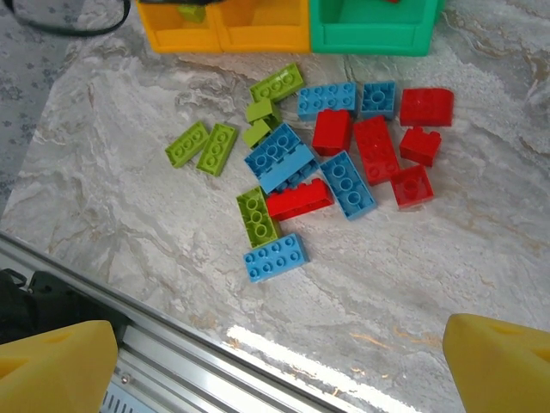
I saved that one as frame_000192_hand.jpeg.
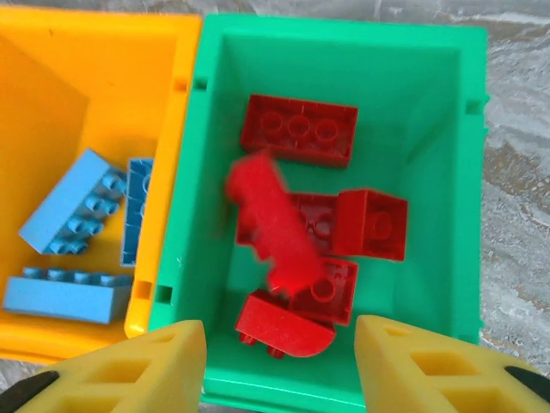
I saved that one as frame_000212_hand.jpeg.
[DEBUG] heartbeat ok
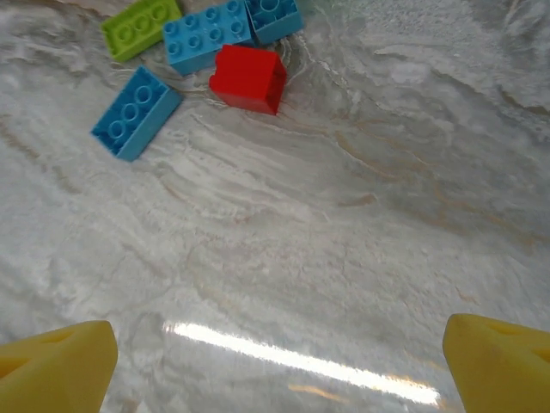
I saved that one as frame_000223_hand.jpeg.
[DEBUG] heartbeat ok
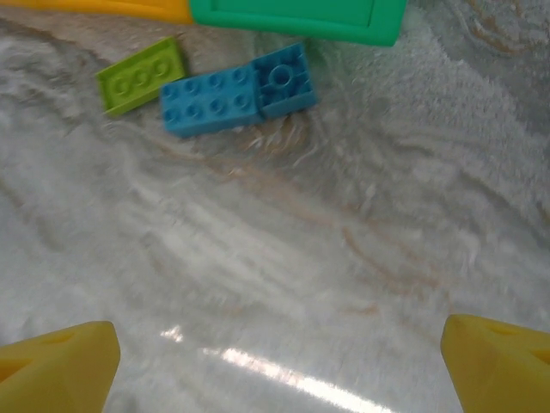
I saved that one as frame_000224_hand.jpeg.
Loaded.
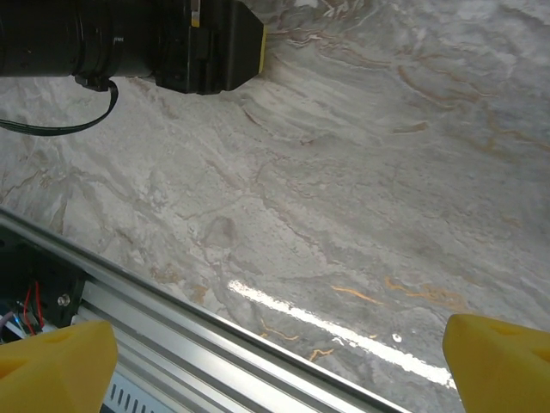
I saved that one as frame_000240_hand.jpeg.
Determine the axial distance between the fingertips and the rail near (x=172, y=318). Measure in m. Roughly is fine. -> 0.18 meters in the pointing direction.
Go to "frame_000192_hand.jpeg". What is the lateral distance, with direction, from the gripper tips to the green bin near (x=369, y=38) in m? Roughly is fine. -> Estimate: 0.09 meters right.
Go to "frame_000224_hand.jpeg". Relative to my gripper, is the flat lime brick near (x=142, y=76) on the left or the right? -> Left, no doubt.
